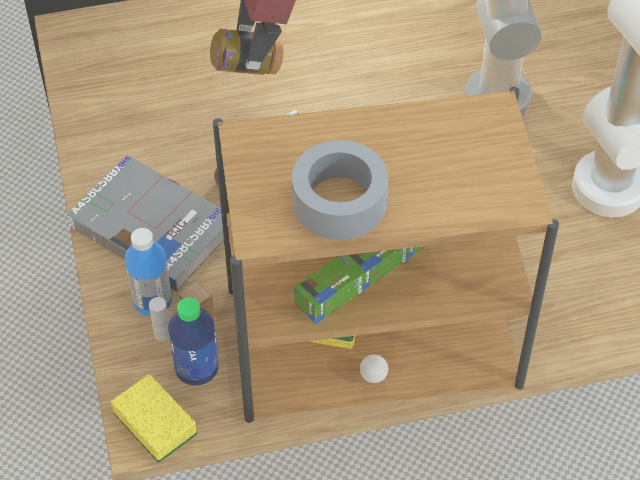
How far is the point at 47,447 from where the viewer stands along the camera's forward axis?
2.822 meters

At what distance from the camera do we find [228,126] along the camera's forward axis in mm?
1837

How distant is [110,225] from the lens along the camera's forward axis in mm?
2182

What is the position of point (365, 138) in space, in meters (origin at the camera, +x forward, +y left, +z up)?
(1.825, -0.057, 0.128)

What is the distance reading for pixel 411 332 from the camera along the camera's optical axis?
208.5 centimetres

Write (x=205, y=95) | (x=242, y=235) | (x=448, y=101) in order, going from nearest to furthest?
1. (x=242, y=235)
2. (x=448, y=101)
3. (x=205, y=95)

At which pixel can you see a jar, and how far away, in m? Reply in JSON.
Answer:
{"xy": [237, 53], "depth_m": 2.135}

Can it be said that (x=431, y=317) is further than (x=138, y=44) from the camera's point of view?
No

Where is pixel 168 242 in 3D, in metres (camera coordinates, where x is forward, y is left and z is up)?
(2.163, 0.226, -0.004)

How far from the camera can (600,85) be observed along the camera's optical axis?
2.388 m

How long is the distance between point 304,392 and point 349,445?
82.1cm

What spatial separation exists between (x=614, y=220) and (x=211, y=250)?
61.7 centimetres

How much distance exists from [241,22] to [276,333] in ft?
1.781

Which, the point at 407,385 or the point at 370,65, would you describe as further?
the point at 370,65

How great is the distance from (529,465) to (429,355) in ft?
2.692

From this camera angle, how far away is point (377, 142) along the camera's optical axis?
1.821 metres

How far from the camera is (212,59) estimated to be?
7.103 ft

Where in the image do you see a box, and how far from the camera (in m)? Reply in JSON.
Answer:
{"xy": [345, 280], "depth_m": 1.870}

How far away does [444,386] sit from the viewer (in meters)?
2.032
